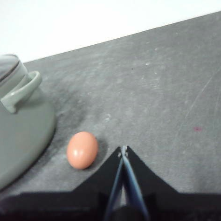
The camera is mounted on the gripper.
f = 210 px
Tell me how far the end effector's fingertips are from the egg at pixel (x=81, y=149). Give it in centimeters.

around 16.3 cm

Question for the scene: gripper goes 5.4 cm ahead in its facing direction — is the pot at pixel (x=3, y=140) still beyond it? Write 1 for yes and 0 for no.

1

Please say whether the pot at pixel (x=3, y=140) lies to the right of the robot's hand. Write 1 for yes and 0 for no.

0

